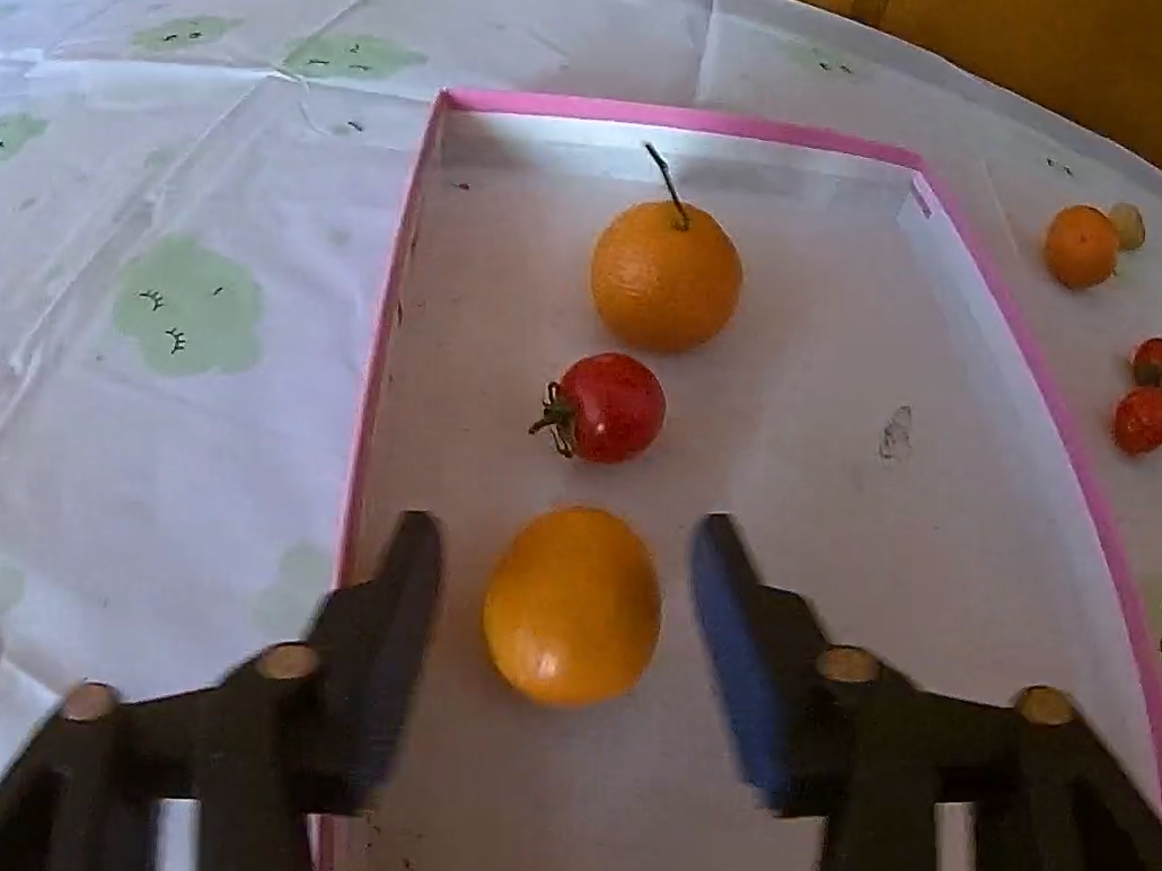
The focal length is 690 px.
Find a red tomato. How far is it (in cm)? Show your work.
Position in the image: (602, 413)
Opposite edges: (569, 456), (638, 361)
Size in pixels = sqrt((638 - 569)**2 + (456 - 361)**2) = 117 px
Actual size ~ 2.7 cm
Distance = focal length * actual size / size in pixels = 690 * 2.7 / 117 = 15.9 cm
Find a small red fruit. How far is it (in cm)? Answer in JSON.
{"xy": [1154, 357], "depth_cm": 21.7}
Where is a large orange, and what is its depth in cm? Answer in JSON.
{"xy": [571, 612], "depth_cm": 11.1}
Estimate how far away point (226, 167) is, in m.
0.23
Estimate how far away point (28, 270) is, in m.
0.19
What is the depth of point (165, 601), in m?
0.13
